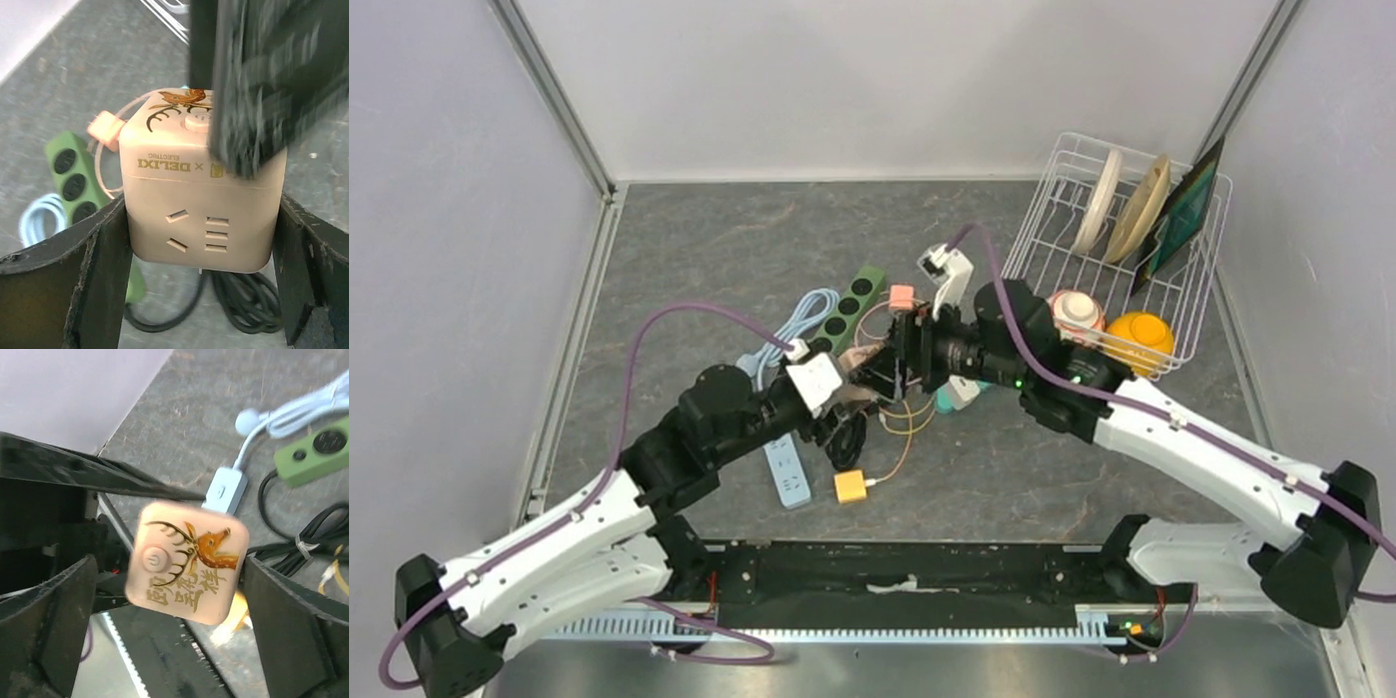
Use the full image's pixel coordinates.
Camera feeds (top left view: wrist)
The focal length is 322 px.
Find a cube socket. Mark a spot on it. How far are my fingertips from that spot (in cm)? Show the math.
Where the fingertips would meet: at (204, 197), depth: about 14.9 cm
Cube socket: at (202, 197), depth: about 10.7 cm
Forward = object depth - fingertip depth = 10.7 - 14.9 = -4.2 cm
Right of the fingertips: about 0.0 cm
Down from the fingertips: about -0.5 cm
Total distance = sqrt(forward^2 + right^2 + down^2) = sqrt((-4.2)^2 + 0.0^2 + (-0.5)^2) = 4.2 cm
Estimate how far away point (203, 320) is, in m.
0.32
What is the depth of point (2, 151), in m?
0.50
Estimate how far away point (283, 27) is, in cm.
6.4
